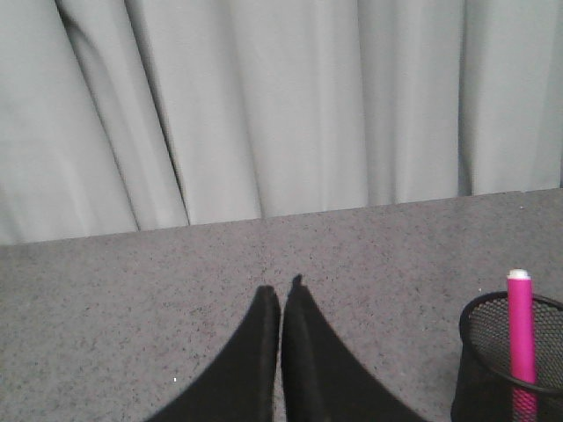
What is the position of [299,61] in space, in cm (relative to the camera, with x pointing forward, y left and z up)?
(55.6, -2.2, 16.8)

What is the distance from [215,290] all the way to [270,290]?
0.402 meters

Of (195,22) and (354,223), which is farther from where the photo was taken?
(354,223)

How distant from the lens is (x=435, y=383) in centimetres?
36.7

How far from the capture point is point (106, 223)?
1.996 feet

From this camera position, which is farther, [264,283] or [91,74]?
[91,74]

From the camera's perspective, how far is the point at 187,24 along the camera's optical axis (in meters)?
0.495

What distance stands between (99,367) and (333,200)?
360mm

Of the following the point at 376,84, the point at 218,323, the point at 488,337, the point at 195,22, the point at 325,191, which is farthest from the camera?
the point at 325,191

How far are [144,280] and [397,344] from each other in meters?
0.296

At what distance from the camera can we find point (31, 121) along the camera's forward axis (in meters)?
0.546

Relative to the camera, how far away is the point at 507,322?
12.63 inches

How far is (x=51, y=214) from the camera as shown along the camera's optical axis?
606 mm

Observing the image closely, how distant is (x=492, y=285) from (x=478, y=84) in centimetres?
26.9

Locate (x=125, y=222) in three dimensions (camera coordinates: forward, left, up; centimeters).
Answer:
(61.2, 22.0, -4.1)

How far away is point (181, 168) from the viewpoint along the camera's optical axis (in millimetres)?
577

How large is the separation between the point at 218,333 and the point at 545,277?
35.3 centimetres

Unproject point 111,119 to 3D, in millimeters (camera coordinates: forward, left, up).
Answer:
(550, 216, 94)

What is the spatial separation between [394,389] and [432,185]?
0.340m

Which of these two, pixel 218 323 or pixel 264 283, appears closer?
pixel 218 323

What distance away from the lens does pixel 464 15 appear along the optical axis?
1.801 ft

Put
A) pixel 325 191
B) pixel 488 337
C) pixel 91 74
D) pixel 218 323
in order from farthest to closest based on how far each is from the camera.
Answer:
pixel 325 191, pixel 91 74, pixel 218 323, pixel 488 337

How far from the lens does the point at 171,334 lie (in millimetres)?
440
